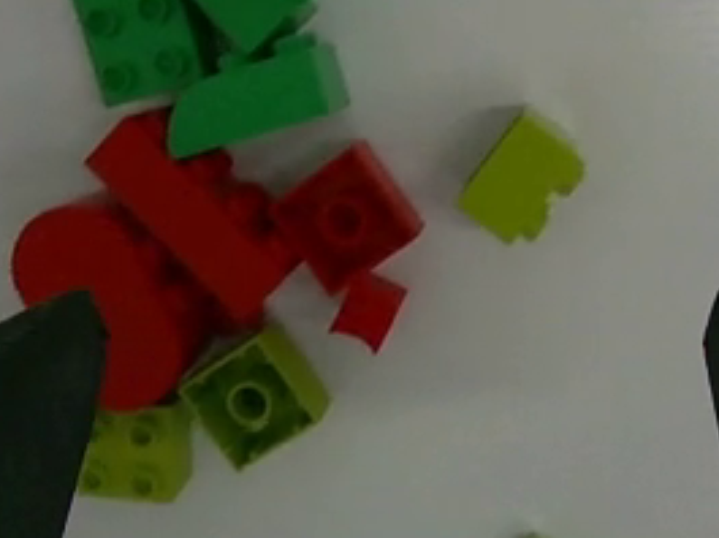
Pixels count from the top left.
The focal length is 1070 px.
The estimated depth of point (169, 533) from the camera is 36.3 cm.
Of point (161, 156) and point (229, 479), the more remote from the camera is point (229, 479).
Seen from the camera, point (161, 99) lies at a depth of 32.6 cm.
